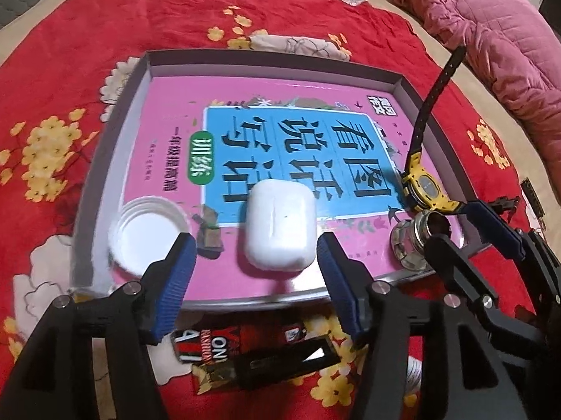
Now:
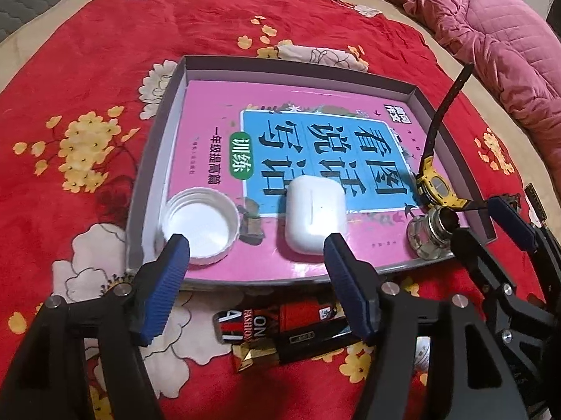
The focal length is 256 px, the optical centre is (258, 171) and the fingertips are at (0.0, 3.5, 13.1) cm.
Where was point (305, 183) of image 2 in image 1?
[268, 189]
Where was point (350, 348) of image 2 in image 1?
[324, 370]
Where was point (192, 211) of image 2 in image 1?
[145, 222]
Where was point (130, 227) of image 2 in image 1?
[76, 243]
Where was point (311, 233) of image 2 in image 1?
[273, 246]
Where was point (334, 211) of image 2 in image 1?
[301, 220]
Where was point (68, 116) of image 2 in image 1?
[32, 122]
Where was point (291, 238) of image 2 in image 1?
[251, 252]
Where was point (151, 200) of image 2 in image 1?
[102, 210]
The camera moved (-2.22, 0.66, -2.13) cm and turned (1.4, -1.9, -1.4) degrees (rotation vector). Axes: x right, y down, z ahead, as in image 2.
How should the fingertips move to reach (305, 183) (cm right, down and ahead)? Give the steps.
In image 1: (268, 189)
Lens distortion: small
Without the rotation = (268, 189) rotated by (-1.4, 1.9, 1.4) degrees = (276, 196)
Shift in x = 276 − 305 = -29 px
Pixels from centre = 276 − 258 = 18 px
Depth = (focal length × move right − pixels from centre × move ahead) / shift = (256 × (-2.22) − 18 × (-2.13)) / (-29) = (-568.32 − (-38.34)) / (-29) = -529.98 / (-29) = 18.3 cm
Right of the camera = (x − centre x) × depth / focal length = (305 − 258) × 18.3 / 256 = 3.4 cm
Down from the camera = (y − centre y) × depth / focal length = (183 − 171) × 18.3 / 256 = 0.9 cm
Offset = (right, down, depth) − fingertips = (3.4, 0.9, 18.3) − (0.0, 3.5, 13.1) = (3.4, -2.6, 5.2) cm
Between the fingers? no
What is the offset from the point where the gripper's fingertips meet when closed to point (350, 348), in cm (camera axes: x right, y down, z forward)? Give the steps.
In image 1: (324, 370)
Lens distortion: too large to triangulate
Depth ≈ 14.1 cm
Right of the camera ≈ 6.6 cm
Down from the camera ≈ 12.5 cm
Offset = (right, down, depth) − fingertips = (6.6, 12.5, 14.1) − (0.0, 3.5, 13.1) = (6.6, 9.0, 1.0) cm
Between the fingers? no
